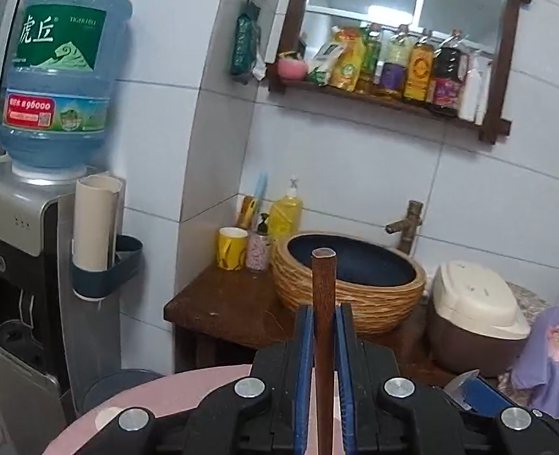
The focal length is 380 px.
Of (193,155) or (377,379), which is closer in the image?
(377,379)

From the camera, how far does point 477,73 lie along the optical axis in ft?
2.93

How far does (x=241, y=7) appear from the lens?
80.4 cm

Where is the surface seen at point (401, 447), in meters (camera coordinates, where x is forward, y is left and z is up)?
(0.063, -0.023, -0.044)

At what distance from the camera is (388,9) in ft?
3.18

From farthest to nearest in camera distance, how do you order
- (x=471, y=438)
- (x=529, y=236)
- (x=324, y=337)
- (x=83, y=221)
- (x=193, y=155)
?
(x=529, y=236), (x=193, y=155), (x=83, y=221), (x=324, y=337), (x=471, y=438)

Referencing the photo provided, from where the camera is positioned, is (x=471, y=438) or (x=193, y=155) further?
(x=193, y=155)

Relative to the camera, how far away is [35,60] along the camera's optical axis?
554mm

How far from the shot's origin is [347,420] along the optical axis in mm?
72

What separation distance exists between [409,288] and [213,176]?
1.837ft

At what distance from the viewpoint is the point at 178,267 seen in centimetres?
88.2

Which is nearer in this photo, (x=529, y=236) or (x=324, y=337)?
(x=324, y=337)

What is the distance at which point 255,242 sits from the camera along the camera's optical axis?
1.08 meters

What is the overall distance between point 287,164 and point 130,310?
24.93 inches

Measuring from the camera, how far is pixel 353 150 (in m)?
1.10

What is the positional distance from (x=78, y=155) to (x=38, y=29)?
0.914 ft

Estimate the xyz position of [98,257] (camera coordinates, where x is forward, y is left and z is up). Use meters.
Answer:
(0.661, 0.347, -0.058)

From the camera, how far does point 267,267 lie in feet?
3.62

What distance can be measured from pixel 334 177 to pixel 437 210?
1.111 feet

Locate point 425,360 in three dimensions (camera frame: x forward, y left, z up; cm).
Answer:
(75.7, -31.9, -30.0)

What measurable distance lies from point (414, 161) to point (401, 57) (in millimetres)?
317

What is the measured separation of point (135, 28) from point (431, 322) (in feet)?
3.13

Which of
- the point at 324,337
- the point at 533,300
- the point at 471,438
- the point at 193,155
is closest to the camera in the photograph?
the point at 471,438
